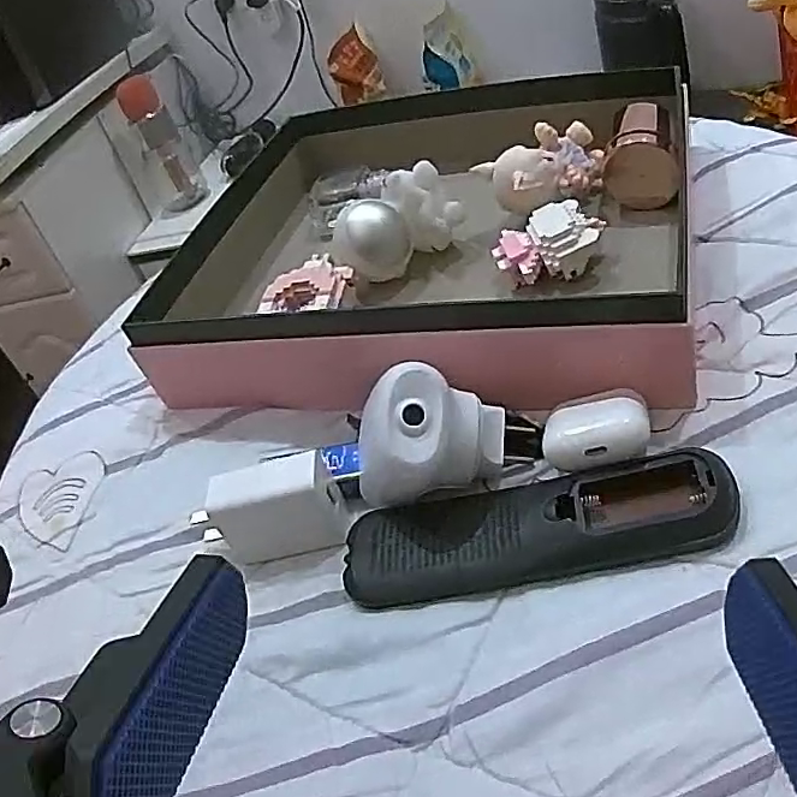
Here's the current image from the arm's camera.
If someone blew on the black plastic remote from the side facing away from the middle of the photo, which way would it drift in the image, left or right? left
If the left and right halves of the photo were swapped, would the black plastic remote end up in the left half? yes
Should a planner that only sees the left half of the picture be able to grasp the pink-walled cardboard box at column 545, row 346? no
